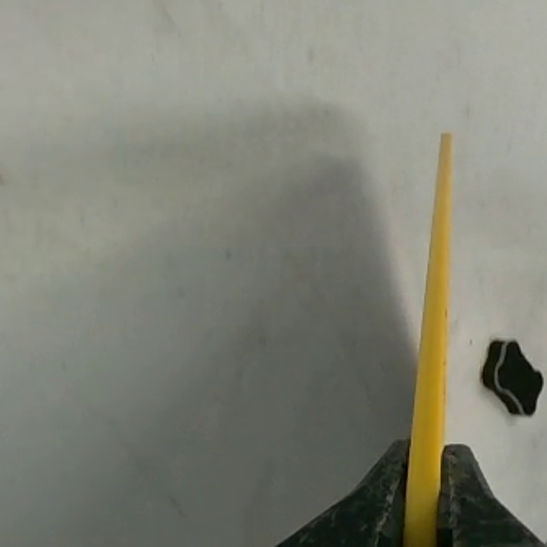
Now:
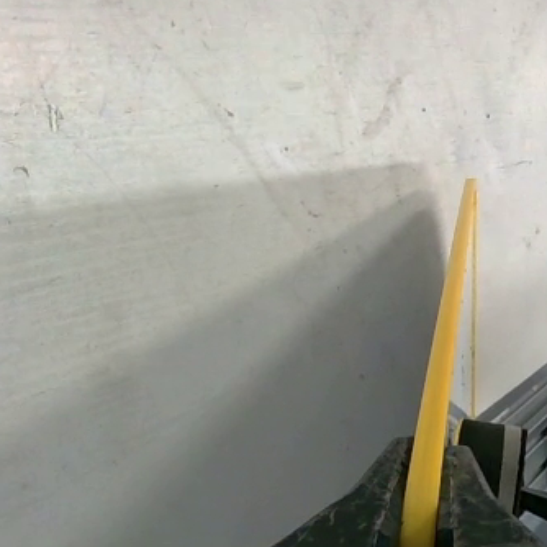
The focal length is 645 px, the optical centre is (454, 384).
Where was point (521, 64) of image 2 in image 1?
[536, 311]
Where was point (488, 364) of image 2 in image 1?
hidden
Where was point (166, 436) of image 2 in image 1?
out of view
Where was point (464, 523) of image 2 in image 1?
on the gripper
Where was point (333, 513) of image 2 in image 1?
on the gripper
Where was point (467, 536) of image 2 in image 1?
on the gripper
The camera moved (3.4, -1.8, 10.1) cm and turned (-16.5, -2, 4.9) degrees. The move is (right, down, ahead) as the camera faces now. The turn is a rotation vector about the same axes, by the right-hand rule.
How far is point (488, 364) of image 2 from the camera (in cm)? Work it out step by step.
Match in image 1: hidden, so can't triangulate
Depth ≈ 44.4 cm
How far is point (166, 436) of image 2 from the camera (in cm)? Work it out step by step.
Match in image 1: out of view, so can't triangulate
Depth ≈ 24.8 cm
